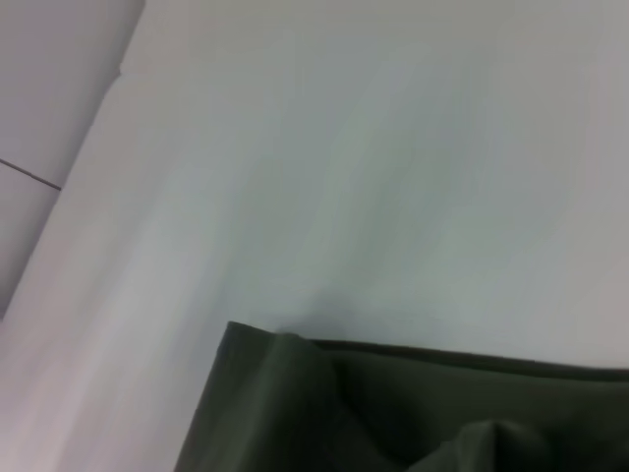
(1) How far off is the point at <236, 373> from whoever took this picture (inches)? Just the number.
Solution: 13.9
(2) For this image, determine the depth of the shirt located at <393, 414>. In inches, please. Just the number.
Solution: 10.6
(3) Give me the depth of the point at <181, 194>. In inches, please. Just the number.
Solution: 20.2
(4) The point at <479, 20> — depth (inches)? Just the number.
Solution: 13.5
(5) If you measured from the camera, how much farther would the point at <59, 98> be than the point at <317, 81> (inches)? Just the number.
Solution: 12.2
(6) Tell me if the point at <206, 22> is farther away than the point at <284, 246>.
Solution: Yes.
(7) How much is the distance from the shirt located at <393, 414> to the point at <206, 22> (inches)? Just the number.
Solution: 19.1
